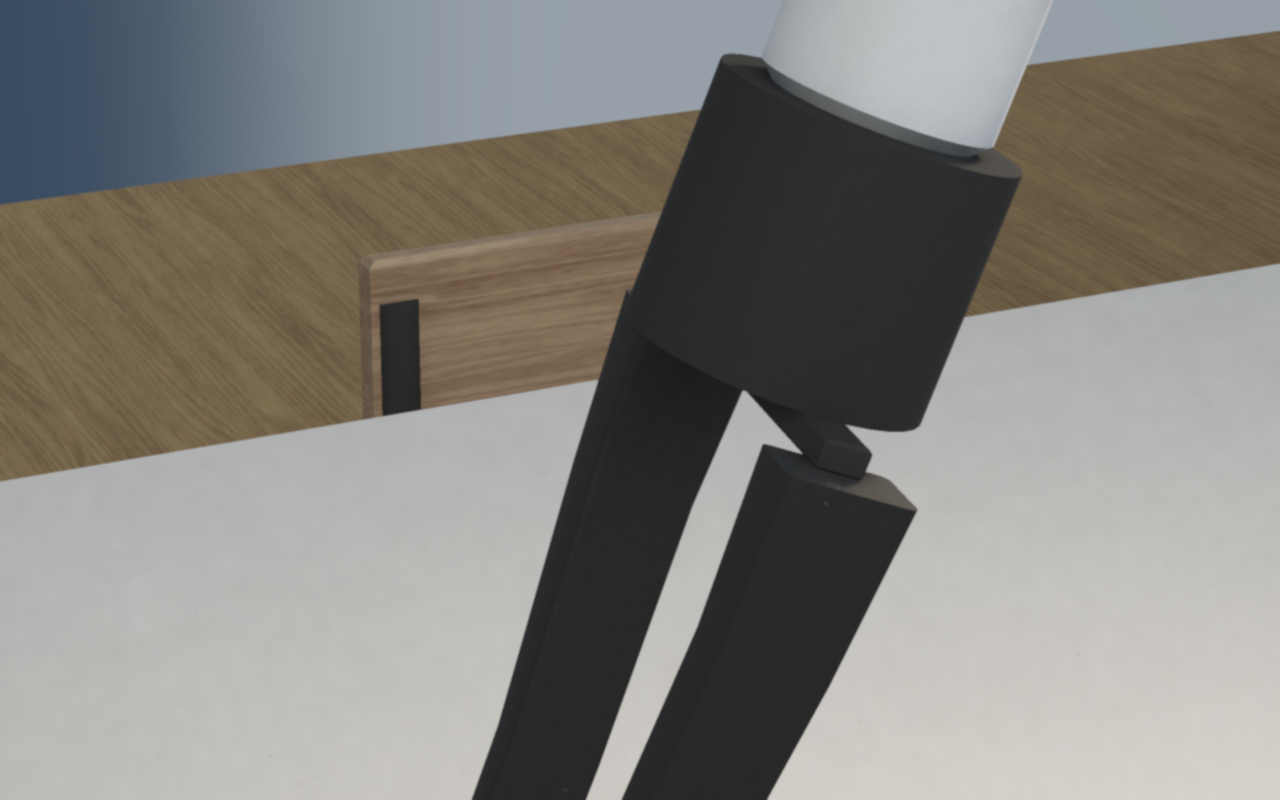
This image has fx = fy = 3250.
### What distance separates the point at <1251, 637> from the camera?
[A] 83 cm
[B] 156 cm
B

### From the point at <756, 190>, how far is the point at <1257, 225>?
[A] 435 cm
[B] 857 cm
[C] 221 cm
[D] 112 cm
A

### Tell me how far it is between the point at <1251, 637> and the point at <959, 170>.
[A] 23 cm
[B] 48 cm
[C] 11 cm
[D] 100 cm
D

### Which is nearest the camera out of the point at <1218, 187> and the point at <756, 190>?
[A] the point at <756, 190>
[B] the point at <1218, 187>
A

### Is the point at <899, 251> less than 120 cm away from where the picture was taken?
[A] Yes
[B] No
A

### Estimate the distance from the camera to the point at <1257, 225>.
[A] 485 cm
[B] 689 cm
A

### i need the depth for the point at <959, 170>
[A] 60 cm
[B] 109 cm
A

